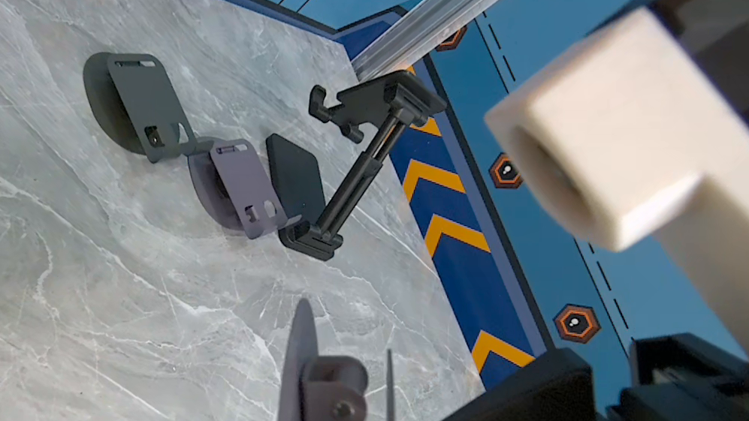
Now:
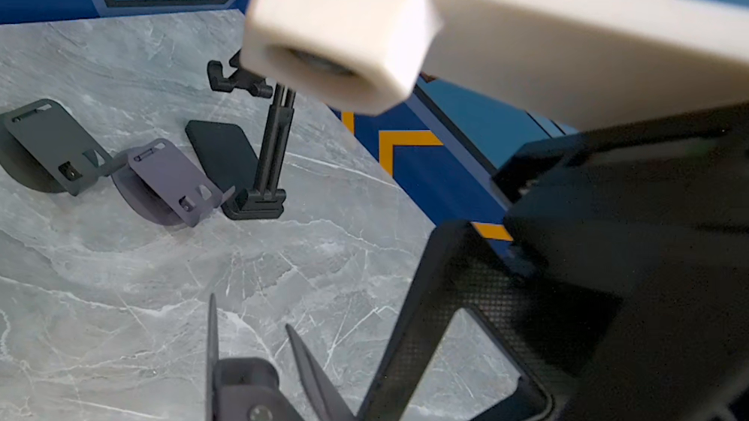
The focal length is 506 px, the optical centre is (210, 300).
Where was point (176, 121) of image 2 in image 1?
[260, 129]
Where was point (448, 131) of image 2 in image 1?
[499, 241]
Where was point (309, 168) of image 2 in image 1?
[365, 224]
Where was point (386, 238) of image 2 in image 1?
[413, 320]
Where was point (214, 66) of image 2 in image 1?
[318, 92]
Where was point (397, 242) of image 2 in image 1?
[422, 327]
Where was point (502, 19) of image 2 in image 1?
moved
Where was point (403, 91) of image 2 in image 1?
moved
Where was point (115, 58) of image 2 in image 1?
[222, 44]
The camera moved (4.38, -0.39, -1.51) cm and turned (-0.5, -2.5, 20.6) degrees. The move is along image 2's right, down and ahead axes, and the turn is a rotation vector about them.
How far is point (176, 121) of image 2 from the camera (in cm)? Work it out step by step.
Same point in image 1: (260, 129)
Lens distortion: small, but non-square pixels can throw off triangulation
Estimated depth ≈ 49.9 cm
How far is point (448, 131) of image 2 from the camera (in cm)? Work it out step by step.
Same point in image 1: (499, 241)
Lens distortion: small, but non-square pixels can throw off triangulation
Estimated depth ≈ 64.9 cm
